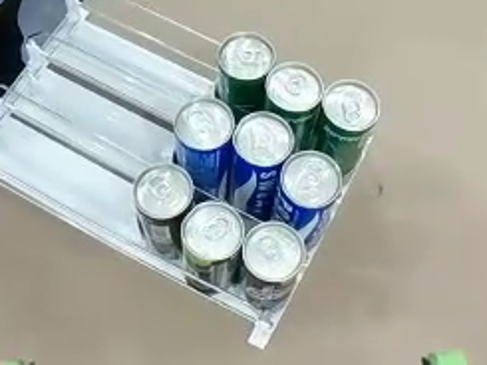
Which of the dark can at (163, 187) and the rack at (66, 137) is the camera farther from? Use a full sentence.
Between the dark can at (163, 187) and the rack at (66, 137), the more distant from the lens is the rack.

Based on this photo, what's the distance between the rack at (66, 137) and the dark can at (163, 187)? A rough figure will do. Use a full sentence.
As the crow flies, the rack at (66, 137) to the dark can at (163, 187) is 19 centimeters.

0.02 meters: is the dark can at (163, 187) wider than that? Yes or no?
Yes.

